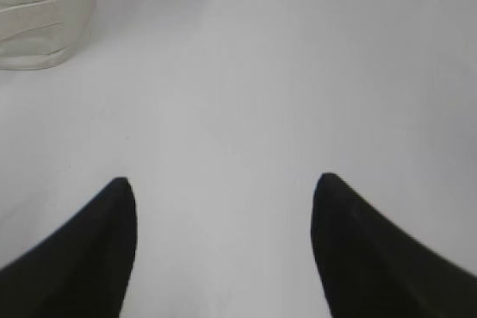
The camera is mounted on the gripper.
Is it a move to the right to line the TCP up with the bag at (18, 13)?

No.

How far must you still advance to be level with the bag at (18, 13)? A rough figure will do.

32cm.

